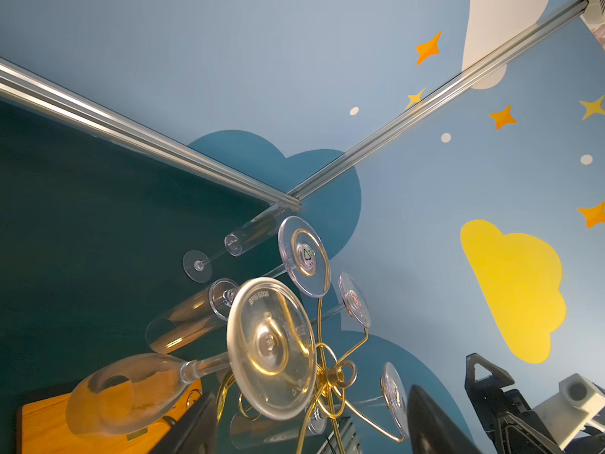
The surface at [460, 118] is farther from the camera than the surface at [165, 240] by eight inches.
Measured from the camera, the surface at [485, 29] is twenty-four inches away.
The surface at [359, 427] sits thirty inches from the camera.
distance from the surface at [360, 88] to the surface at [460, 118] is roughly thirteen inches
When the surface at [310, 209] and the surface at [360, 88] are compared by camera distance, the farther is the surface at [310, 209].
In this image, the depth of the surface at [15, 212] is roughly fourteen inches.
